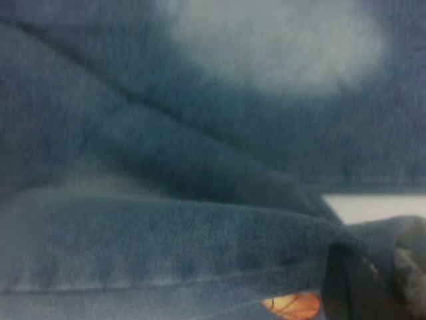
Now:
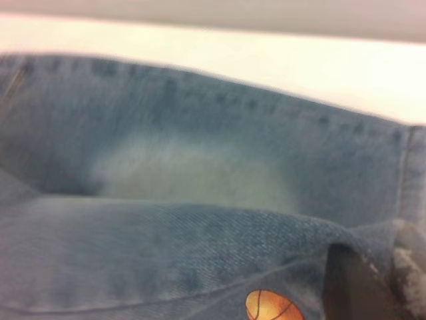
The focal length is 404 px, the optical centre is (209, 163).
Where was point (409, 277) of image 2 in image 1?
on the gripper
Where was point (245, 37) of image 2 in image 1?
out of view
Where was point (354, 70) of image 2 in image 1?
out of view
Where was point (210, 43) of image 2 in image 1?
out of view
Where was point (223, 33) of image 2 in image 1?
out of view
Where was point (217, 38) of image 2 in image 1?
out of view
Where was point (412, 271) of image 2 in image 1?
on the gripper
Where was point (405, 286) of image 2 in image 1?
on the gripper
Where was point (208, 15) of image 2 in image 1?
out of view
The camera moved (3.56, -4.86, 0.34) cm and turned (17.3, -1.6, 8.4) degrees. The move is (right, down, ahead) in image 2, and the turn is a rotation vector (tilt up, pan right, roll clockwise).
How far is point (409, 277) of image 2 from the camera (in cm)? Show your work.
Same point in image 1: it moves with the camera, so can't triangulate
Depth by eye ≈ 11.0 cm
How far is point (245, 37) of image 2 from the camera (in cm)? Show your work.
Same point in image 1: out of view, so can't triangulate
Depth by eye ≈ 43.1 cm
